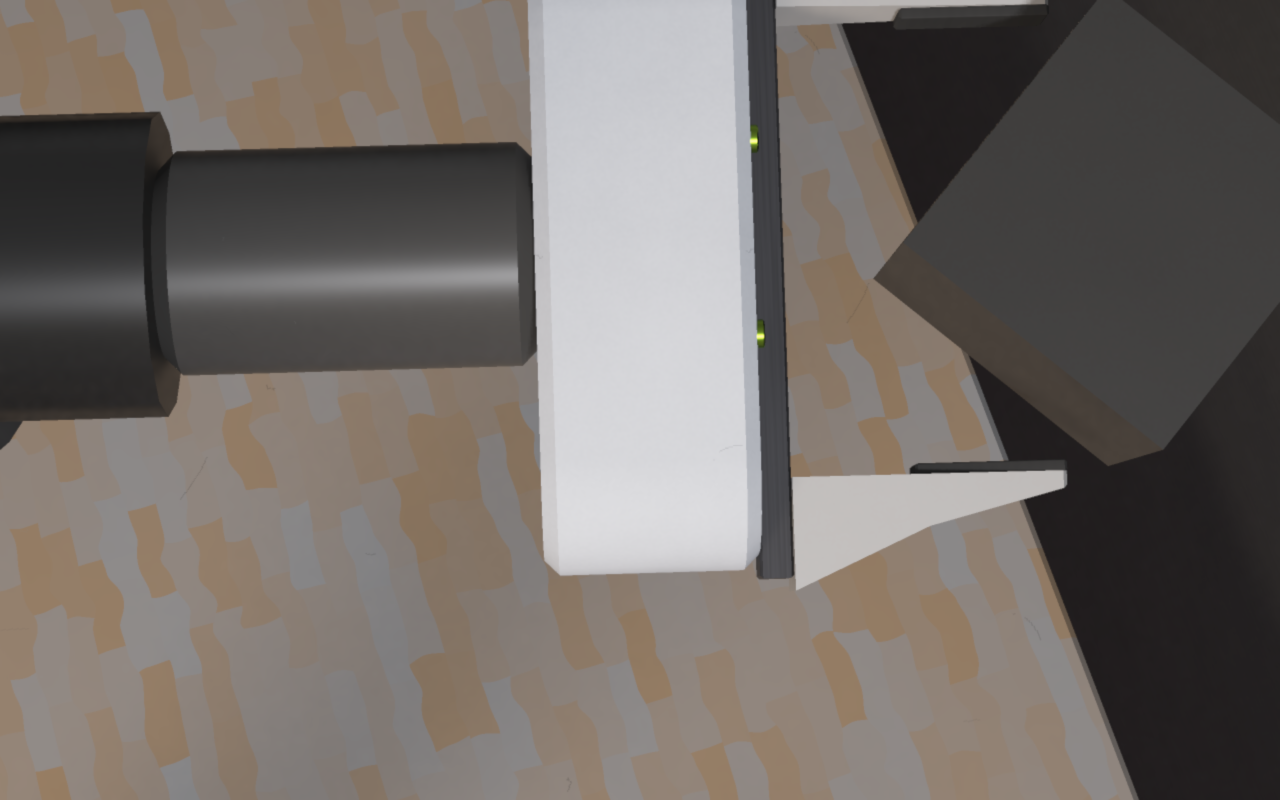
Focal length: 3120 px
The range from the camera to the spot at pixel (669, 582) is 926 millimetres.
Of the pair the spot at pixel (1068, 573) and the spot at pixel (190, 404), the one farther out is the spot at pixel (1068, 573).
The spot at pixel (579, 284) lies at roughly 534 millimetres from the camera.
